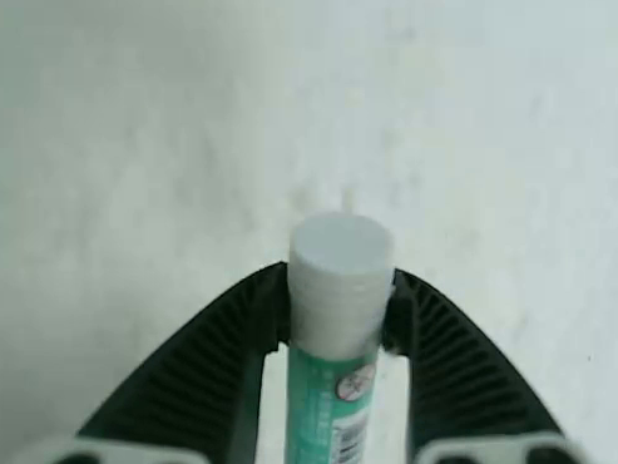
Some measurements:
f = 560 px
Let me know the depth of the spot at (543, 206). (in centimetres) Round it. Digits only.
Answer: 24
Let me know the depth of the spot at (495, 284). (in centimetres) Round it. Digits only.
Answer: 24
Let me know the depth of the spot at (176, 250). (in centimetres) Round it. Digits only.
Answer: 25
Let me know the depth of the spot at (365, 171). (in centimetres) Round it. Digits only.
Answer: 24
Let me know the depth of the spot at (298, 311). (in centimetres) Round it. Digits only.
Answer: 13
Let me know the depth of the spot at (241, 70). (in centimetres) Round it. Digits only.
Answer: 23
